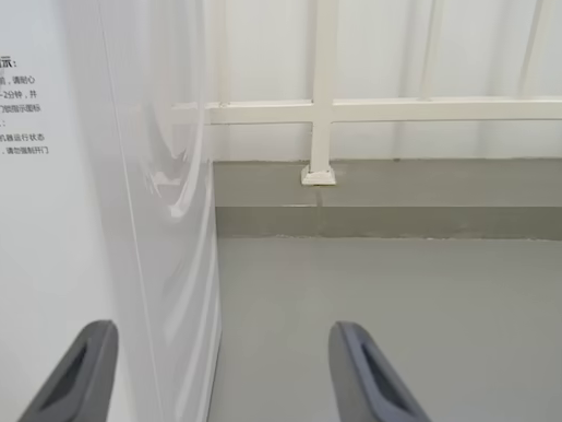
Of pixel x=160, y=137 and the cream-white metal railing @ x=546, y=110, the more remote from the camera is the cream-white metal railing @ x=546, y=110.
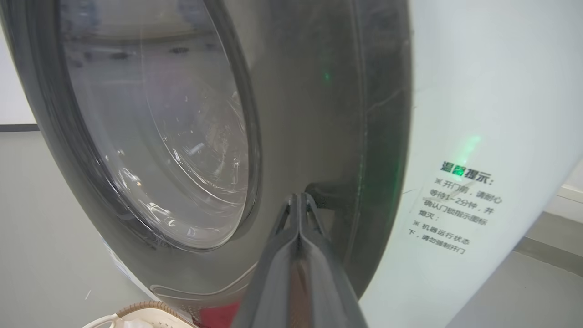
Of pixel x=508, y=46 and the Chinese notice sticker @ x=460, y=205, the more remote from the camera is the Chinese notice sticker @ x=460, y=205.
